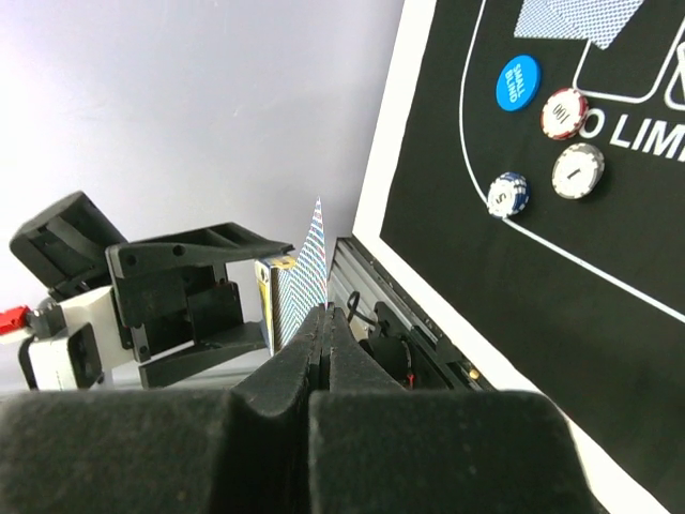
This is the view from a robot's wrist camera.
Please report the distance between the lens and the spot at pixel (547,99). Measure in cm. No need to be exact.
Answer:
~37 cm.
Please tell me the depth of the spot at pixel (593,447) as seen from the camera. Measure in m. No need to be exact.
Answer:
~0.33 m.
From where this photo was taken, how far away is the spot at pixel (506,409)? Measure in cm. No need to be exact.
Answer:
~3 cm.
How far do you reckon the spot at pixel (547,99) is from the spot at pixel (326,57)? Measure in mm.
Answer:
~373 mm.
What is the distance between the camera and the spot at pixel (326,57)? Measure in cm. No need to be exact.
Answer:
~64 cm.
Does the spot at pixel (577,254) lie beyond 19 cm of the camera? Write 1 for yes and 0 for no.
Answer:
1
